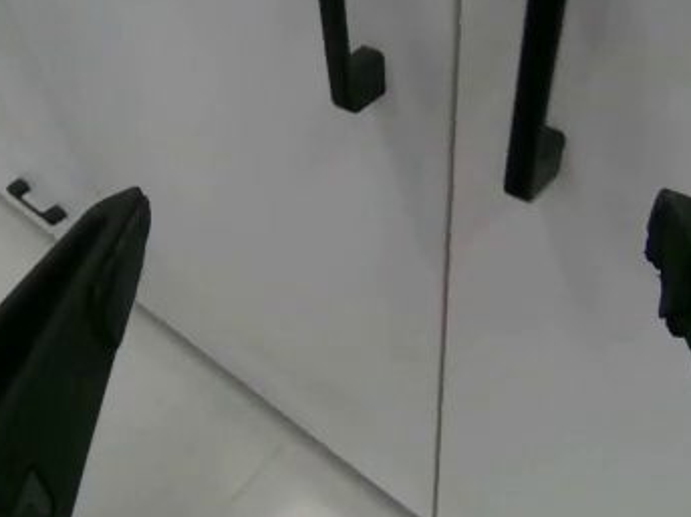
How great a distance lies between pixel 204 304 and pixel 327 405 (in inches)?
6.44

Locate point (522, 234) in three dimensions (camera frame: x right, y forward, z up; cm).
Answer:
(6.8, 25.1, 0.9)

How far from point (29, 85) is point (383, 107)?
45.2 cm

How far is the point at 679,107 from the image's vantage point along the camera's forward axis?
0.566 ft

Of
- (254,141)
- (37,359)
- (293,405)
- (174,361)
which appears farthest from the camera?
(174,361)

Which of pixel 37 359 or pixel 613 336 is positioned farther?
pixel 613 336

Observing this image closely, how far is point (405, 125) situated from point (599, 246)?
86 mm

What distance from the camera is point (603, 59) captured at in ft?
0.59

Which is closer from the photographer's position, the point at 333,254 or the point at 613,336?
the point at 613,336

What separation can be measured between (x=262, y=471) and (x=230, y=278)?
0.30 metres

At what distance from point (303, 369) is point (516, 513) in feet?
0.66

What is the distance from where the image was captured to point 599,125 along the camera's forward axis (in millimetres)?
196

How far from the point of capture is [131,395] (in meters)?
0.82

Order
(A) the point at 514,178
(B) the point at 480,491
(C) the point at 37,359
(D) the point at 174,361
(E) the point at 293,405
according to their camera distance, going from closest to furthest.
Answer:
(C) the point at 37,359
(A) the point at 514,178
(B) the point at 480,491
(E) the point at 293,405
(D) the point at 174,361

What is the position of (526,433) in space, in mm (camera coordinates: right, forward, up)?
(97, 355, -94)

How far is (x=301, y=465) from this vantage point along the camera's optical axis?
0.74 meters

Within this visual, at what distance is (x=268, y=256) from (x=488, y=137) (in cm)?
24.3

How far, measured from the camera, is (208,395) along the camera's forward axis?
80.9 centimetres

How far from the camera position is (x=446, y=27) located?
0.21 metres

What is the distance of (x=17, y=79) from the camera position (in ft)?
1.96

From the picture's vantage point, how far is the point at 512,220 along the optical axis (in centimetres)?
25.1

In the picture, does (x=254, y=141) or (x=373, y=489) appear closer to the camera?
(x=254, y=141)

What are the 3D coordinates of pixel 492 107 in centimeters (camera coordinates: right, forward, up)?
(5.0, 21.9, 5.1)
